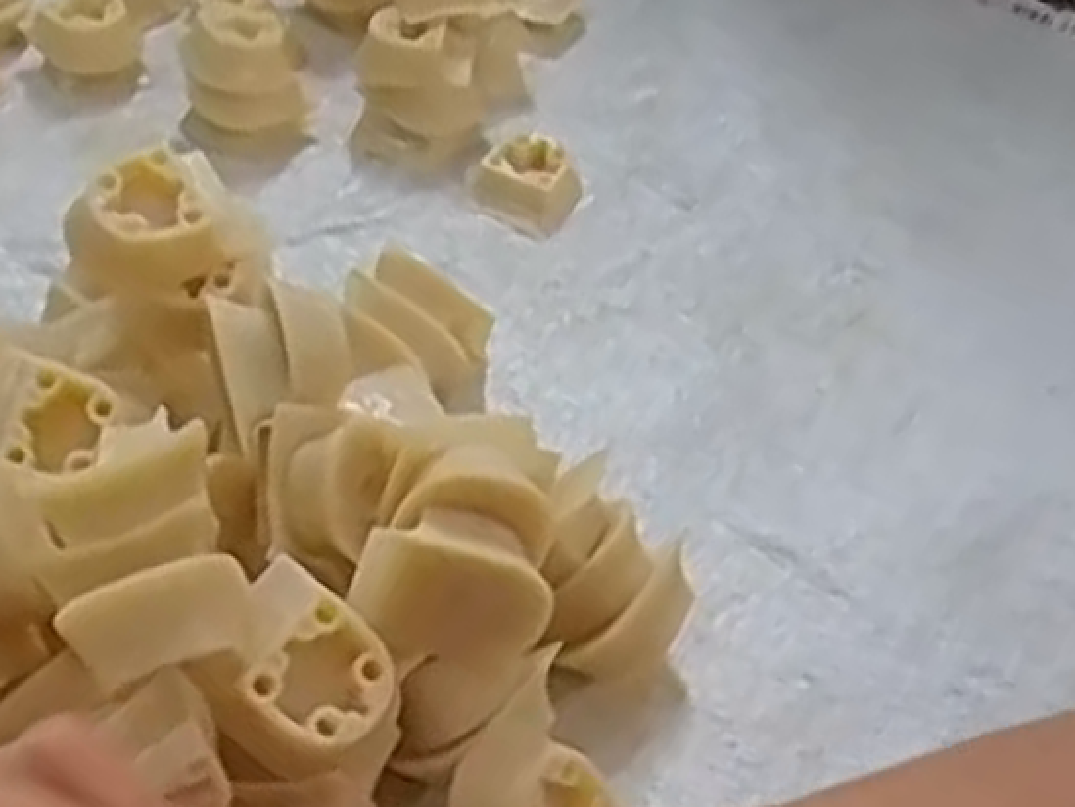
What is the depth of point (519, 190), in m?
0.562
